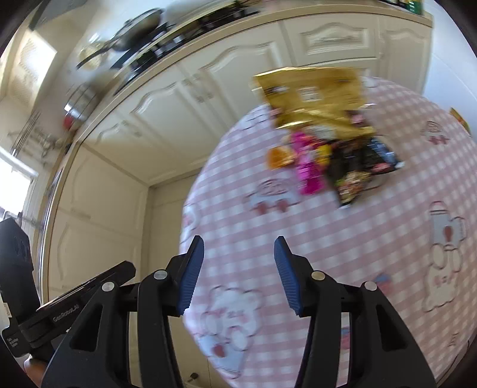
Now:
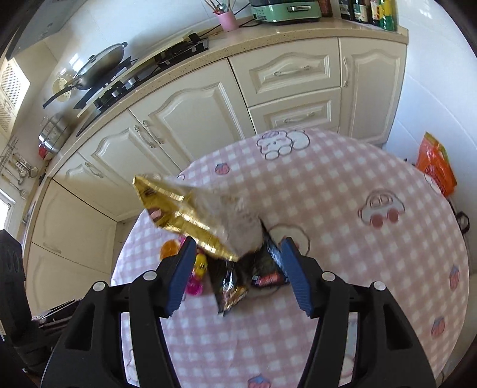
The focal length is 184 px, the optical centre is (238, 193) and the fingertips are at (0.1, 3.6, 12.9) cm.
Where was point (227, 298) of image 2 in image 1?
[349, 188]
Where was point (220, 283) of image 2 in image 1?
[339, 176]
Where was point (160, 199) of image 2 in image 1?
[281, 98]
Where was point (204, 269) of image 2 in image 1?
[330, 158]
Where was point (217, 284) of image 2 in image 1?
[334, 178]
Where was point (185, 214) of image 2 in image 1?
[311, 109]
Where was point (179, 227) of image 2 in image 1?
[304, 120]
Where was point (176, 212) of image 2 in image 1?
[298, 109]
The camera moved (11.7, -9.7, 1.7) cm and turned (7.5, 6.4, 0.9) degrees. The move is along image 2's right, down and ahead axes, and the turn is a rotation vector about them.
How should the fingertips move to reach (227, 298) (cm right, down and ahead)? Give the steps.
Same point in image 1: (349, 188)
Lens distortion: too large to triangulate
Depth ~ 17.5 cm
Right of the camera ~ -1.1 cm
Down from the camera ~ 11.2 cm
Offset = (right, down, depth) - fingertips = (-1.1, 11.2, 17.5) - (0.1, 3.6, 12.9) = (-1.2, 7.6, 4.6) cm
Between the fingers? no
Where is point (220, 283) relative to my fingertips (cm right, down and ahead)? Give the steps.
Same point in image 1: (339, 176)
Lens distortion: too large to triangulate
Depth ~ 18.9 cm
Right of the camera ~ -2.0 cm
Down from the camera ~ 10.1 cm
Offset = (right, down, depth) - fingertips = (-2.0, 10.1, 18.9) - (0.1, 3.6, 12.9) = (-2.1, 6.5, 6.0) cm
Between the fingers? no
